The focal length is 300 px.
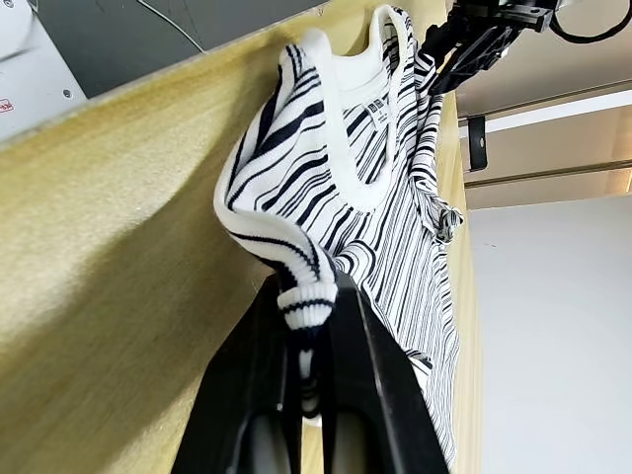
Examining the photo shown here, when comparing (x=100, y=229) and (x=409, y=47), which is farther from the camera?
(x=409, y=47)

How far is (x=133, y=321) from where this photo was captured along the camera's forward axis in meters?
0.077

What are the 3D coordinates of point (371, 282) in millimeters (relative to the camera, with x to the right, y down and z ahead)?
(34, 17, 176)

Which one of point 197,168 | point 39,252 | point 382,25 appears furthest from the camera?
point 382,25

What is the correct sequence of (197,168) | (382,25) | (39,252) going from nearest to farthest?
(39,252) < (197,168) < (382,25)

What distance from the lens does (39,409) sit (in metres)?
0.060

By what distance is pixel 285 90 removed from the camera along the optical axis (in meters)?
0.105

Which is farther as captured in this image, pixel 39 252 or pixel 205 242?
pixel 205 242

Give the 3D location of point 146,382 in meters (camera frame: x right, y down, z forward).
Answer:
(-0.044, 0.034, 0.079)

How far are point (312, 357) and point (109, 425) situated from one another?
2.06 inches

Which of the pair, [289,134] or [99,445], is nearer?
[99,445]

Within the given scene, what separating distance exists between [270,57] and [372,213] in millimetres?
96

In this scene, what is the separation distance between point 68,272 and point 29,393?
0.083ft

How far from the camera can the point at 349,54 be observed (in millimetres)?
188

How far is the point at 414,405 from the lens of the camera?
5.5 centimetres

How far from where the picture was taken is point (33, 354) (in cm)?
6.0

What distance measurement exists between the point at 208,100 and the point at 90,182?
0.143 feet

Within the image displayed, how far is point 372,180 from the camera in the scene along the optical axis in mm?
182

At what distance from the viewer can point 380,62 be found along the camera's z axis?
190 mm

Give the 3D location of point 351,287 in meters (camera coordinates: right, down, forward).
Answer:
(0.009, 0.008, 0.072)

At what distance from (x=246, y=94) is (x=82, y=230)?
0.068 meters

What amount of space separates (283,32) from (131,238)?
0.108 meters

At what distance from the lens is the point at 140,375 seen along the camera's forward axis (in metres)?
0.078
